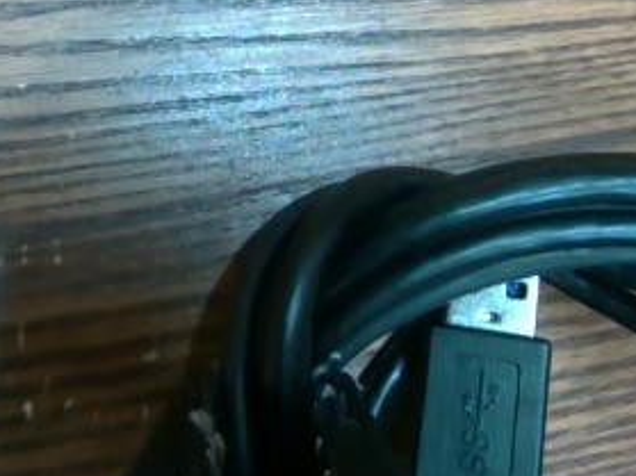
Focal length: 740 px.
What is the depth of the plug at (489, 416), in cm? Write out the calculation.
Real size ≈ 1.5 cm
Edge pixels: (424, 411), (543, 421)
Apparent size = √((543 - 424)² + (421 - 411)²) = 119 px
Depth = focal length × real size / apparent size = 740 × 1.5 / 119 = 9.3 cm
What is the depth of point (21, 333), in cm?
9.9
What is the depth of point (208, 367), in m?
0.102
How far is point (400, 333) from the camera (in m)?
0.100
